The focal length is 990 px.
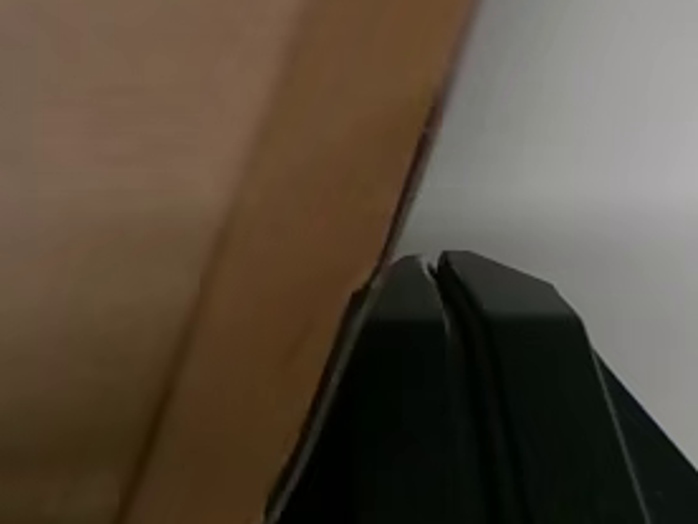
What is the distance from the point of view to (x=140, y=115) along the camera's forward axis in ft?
0.353

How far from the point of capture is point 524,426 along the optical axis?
0.066 m

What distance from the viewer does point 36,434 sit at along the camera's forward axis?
3.86 inches

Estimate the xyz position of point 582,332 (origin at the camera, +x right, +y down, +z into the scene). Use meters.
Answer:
(0.017, 0.005, 0.074)

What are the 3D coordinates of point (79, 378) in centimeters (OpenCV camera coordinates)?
(-2.7, 1.2, 10.0)

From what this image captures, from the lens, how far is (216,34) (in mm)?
110

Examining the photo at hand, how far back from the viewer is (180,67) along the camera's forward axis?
4.30 inches

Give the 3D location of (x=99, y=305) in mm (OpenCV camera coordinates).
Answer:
(-26, 4, 102)

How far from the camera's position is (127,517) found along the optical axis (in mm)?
97

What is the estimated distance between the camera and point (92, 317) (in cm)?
10.2

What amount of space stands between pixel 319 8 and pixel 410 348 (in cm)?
5.4

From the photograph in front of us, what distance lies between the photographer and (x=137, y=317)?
4.03 inches

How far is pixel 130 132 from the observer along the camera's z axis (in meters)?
0.107

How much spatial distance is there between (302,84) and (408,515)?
2.42 inches
